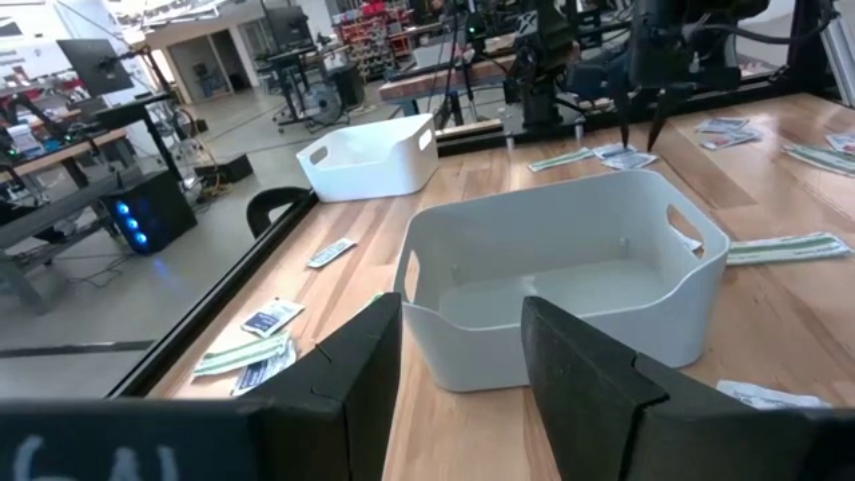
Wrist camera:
The straight-line distance between the gripper tips and the white bin at column 571, row 242 is 28.3 cm.
